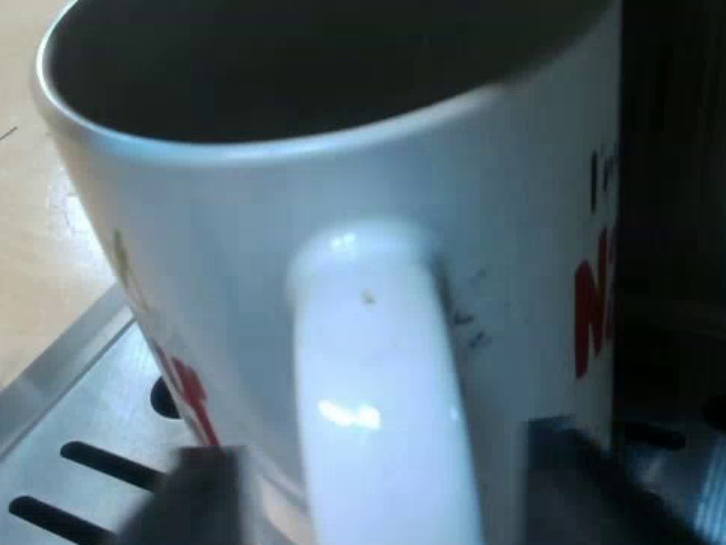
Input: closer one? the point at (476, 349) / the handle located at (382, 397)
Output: handle located at (382, 397)
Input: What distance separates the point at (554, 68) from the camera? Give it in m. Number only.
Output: 0.105
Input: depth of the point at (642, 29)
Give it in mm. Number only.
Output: 167
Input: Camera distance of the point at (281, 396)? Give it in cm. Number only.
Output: 12.6
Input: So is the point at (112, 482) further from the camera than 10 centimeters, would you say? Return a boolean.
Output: true
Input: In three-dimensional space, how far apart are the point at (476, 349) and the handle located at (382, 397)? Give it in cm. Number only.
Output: 3.4
